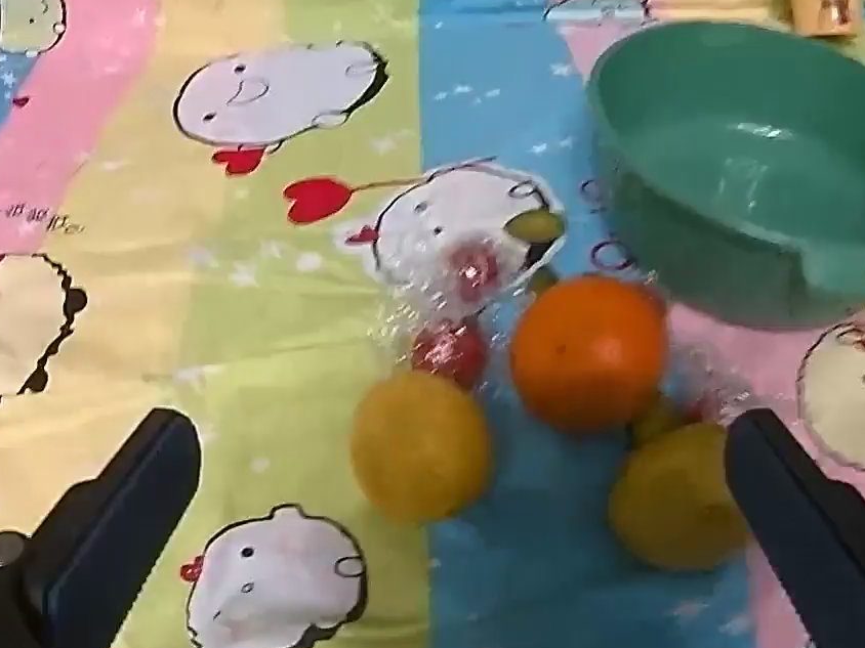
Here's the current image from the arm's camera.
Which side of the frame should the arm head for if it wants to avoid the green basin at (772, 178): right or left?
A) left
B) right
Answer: A) left
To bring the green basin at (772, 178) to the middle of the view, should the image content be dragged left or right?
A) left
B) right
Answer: A) left
